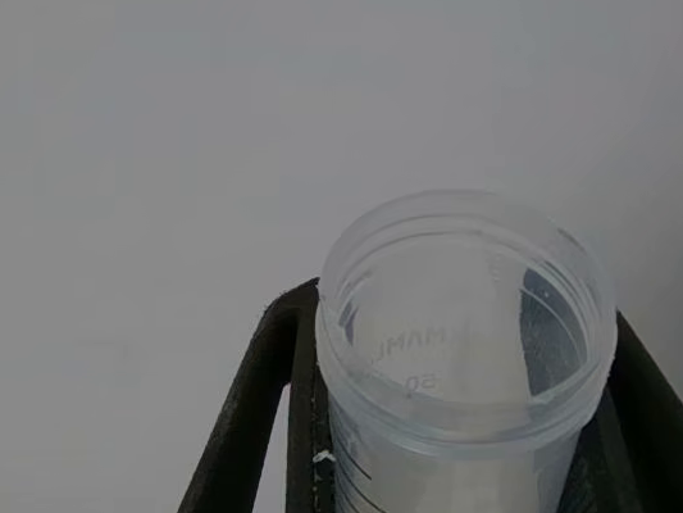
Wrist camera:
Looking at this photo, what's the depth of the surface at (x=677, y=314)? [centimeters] About 27.7 centimeters.
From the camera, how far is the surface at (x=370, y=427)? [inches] About 5.0 inches.
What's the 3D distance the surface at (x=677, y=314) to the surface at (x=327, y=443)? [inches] About 7.2 inches.
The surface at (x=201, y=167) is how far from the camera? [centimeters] About 23.1 centimeters.
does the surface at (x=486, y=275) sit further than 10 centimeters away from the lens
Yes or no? Yes.
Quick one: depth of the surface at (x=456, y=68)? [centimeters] About 22.2 centimeters.
